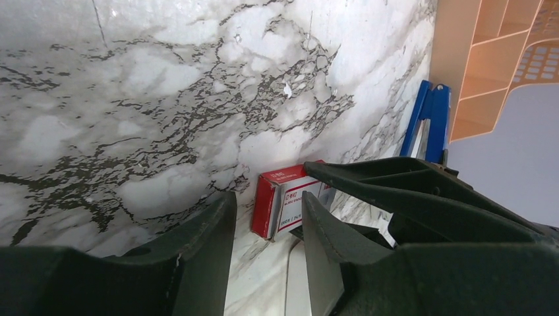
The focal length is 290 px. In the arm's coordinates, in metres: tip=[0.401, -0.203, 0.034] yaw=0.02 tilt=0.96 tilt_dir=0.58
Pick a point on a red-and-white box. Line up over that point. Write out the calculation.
Red-and-white box: at (284, 182)
Where the gripper would land: (245, 187)
Gap right in the image ≈ 0.018 m
Gap up in the image ≈ 0.001 m
Image right, in the arm's axes = (cos(yaw), sin(yaw)) = (cos(0.02), sin(0.02)) = (1.000, 0.020)
Image up, in the arm's axes = (-sin(yaw), cos(yaw)) = (-0.020, 1.000)
Move = gap right · image right + gap up · image up = 0.018 · (1.000, 0.020) + 0.001 · (-0.020, 1.000) = (0.018, 0.001) m
Target = tip + move = (0.401, -0.203) + (0.018, 0.001) = (0.419, -0.202) m
Distance to move = √(0.018² + 0.001²) = 0.018 m
Lined up before moving (within 0.02 m)? 0.018 < 0.02, so yes
